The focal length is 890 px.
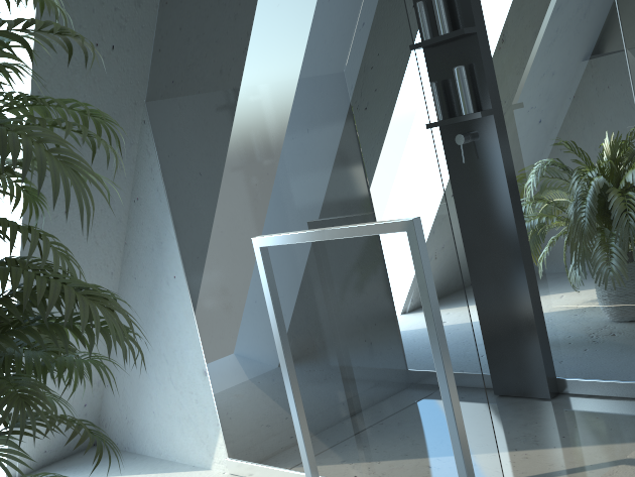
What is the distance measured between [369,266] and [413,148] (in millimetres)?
382

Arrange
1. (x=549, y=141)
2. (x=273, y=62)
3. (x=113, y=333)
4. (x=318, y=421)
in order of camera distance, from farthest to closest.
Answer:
1. (x=549, y=141)
2. (x=318, y=421)
3. (x=273, y=62)
4. (x=113, y=333)

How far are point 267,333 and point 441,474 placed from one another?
735 mm

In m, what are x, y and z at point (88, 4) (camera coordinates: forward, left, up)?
(2.72, 0.71, 0.72)

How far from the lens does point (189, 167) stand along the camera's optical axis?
2.98 m

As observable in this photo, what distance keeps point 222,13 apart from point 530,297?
1505mm

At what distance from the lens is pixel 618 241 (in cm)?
305

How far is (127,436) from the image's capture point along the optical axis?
374 cm

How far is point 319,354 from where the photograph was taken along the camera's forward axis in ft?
8.92

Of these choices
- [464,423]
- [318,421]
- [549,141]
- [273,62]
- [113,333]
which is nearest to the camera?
[113,333]

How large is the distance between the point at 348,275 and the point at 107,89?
1.07 meters

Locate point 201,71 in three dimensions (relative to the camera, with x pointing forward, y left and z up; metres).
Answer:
(2.82, 0.37, 0.53)

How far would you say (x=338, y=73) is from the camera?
2398 mm

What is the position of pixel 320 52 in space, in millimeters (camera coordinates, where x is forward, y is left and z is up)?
(2428, -6, 504)

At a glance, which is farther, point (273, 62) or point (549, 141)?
point (549, 141)

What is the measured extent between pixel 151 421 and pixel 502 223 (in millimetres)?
1574

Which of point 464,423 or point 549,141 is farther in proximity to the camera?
point 549,141

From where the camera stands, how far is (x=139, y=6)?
9.38 ft

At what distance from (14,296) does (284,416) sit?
1.52 m

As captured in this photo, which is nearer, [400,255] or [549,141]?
[400,255]

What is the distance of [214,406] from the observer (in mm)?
3205

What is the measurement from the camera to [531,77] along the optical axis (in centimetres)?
314

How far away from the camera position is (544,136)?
3.15 metres
